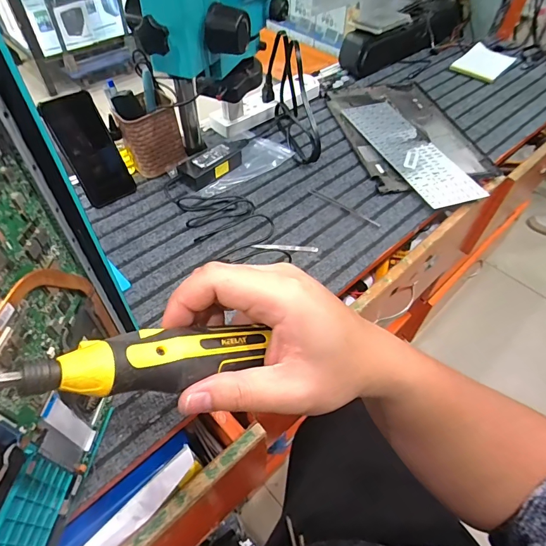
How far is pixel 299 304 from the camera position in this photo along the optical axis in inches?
8.56

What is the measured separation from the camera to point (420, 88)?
2.867 feet

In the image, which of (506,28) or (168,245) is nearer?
(168,245)

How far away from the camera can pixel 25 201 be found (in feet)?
0.80

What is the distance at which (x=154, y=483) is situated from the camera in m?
0.41

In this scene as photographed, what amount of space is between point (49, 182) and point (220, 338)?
0.522 ft

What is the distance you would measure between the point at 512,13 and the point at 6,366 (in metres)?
1.42

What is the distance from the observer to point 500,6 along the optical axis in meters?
1.04

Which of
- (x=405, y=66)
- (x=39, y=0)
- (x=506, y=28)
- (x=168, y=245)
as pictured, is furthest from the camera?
(x=39, y=0)

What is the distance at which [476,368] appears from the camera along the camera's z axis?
1393 millimetres

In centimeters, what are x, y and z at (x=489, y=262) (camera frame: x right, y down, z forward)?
(82.6, -4.0, 146.0)

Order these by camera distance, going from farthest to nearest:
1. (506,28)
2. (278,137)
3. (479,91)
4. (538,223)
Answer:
1. (538,223)
2. (506,28)
3. (479,91)
4. (278,137)

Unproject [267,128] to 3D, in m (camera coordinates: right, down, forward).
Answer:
(-0.011, -0.285, 0.754)

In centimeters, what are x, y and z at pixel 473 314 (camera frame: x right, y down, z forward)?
(84.3, 17.4, 160.7)

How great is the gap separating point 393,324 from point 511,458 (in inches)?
30.51

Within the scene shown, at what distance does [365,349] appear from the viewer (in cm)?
23.9

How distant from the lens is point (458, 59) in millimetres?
1022

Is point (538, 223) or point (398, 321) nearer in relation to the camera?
point (398, 321)

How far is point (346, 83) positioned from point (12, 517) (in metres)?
0.94

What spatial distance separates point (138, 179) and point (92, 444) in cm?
43.4

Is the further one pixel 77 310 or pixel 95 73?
pixel 95 73

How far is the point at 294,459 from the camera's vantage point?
600mm

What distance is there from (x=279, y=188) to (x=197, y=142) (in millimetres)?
181
